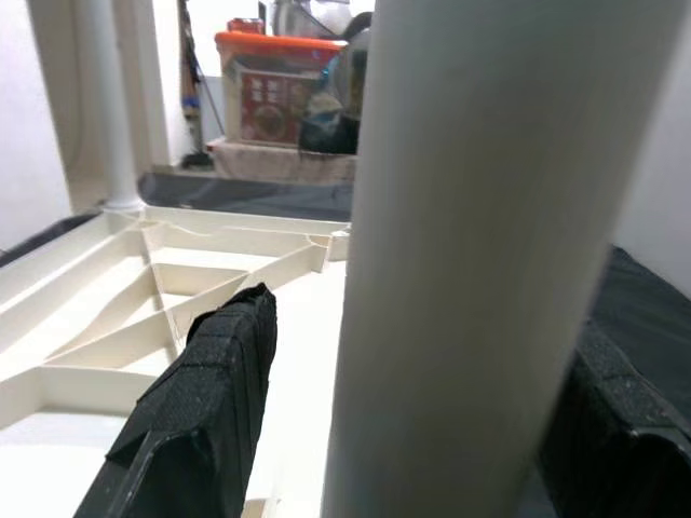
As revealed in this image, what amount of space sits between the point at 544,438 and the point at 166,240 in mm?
497

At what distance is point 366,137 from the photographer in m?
0.067

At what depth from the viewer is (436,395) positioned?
0.064 m

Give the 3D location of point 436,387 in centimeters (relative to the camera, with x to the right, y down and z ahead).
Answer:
(1.3, 1.9, 6.4)

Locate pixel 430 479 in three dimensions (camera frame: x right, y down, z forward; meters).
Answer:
(0.013, 0.036, 0.069)

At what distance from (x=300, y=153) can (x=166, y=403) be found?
1056mm

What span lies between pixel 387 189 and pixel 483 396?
33 millimetres

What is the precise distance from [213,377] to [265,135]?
1094 mm

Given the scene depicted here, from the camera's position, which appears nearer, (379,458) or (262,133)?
(379,458)

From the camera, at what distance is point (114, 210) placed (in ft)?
1.699

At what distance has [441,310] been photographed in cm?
6.0

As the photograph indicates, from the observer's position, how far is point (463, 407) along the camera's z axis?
63mm

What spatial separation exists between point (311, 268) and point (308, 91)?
734 millimetres

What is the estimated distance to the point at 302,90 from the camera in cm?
105.1

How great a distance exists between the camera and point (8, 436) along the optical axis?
0.805 feet

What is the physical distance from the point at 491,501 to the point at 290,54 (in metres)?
1.094

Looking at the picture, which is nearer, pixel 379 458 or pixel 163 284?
pixel 379 458

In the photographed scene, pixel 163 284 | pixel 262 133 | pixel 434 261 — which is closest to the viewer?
pixel 434 261

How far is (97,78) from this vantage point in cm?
47.3

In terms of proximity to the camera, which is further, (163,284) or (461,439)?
(163,284)

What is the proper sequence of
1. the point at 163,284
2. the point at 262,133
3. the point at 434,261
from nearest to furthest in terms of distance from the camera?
1. the point at 434,261
2. the point at 163,284
3. the point at 262,133

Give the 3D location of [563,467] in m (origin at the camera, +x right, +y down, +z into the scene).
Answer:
(0.034, 0.034, 0.069)

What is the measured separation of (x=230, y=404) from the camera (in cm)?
6.8
